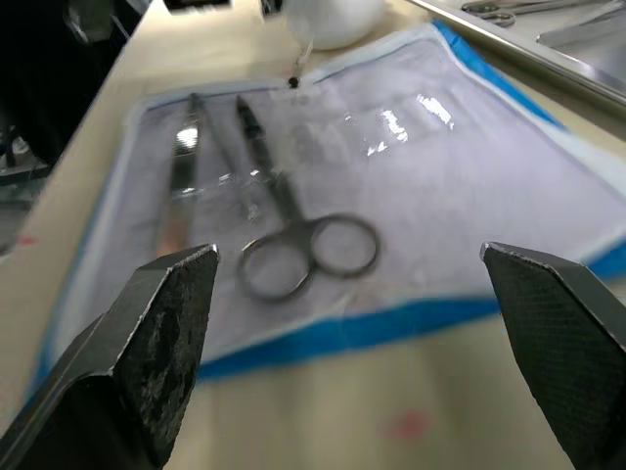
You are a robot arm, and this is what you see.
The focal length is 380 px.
Say which is nearer to the lens: pixel x=352, y=138 or pixel x=77, y=318.
(A) pixel x=352, y=138 (B) pixel x=77, y=318

B

